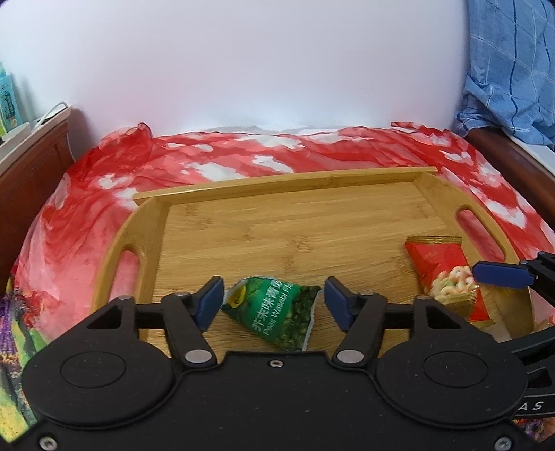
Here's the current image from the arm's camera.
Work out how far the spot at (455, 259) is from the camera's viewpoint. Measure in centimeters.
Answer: Its depth is about 16 cm.
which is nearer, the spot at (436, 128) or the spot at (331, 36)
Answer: Closer: the spot at (331, 36)
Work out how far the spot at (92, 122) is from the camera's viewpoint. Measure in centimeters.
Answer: 46 cm, roughly.
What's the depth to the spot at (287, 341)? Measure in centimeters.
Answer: The depth is 15 cm.
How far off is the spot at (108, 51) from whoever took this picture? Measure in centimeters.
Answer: That's 37 cm.
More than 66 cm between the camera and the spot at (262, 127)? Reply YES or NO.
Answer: NO
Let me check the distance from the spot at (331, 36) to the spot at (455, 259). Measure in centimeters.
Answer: Straight line: 47 cm.
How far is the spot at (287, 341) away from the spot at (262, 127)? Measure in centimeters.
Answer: Approximately 45 cm.
